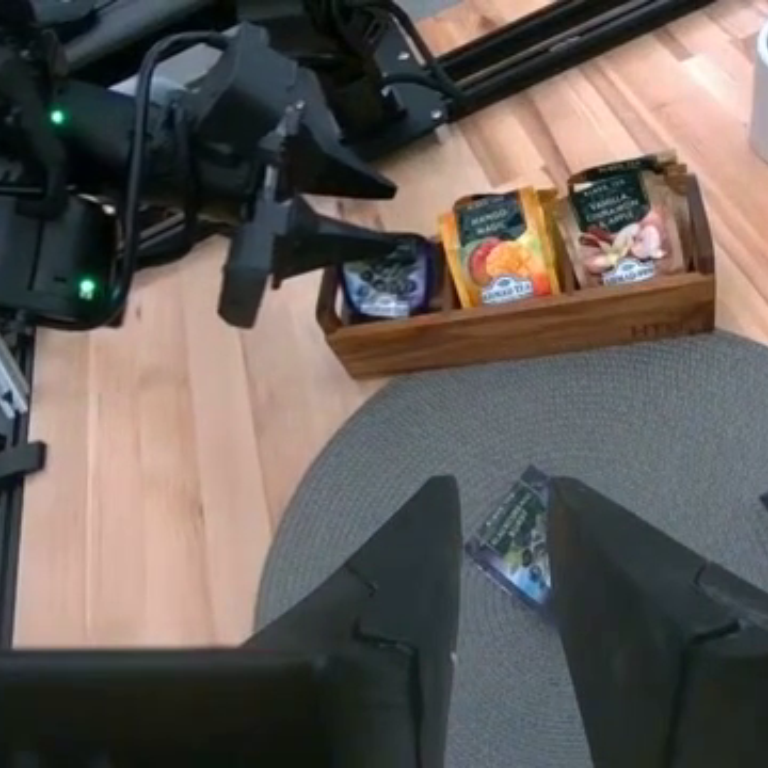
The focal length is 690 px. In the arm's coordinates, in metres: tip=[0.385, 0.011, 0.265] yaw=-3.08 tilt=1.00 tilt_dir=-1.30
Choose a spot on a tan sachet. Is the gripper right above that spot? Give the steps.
Tan sachet: at (621, 214)
Going straight down, the gripper lands at: (643, 744)
Gap right in the picture ≈ 0.036 m (as if seen from straight overhead; perspective puts the point's pixel left of the landing spot)
Gap up in the picture ≈ 0.270 m
Picture right, in the arm's axes = (cos(yaw), sin(yaw)) = (cos(-3.08), sin(-3.08)) = (-0.998, -0.062)
Picture up, in the arm's axes = (-sin(yaw), cos(yaw)) = (0.062, -0.998)
Move = gap right · picture right + gap up · picture up = 0.036 · (-0.998, -0.062) + 0.270 · (0.062, -0.998) = (-0.019, -0.272) m
Goal = tip + move = (0.385, 0.011) + (-0.019, -0.272) = (0.366, -0.261) m
Length of the move = √((-0.019)² + (-0.272)²) = 0.273 m
Lined up (within 0.02 m)? 0.273 ≥ 0.02, so no
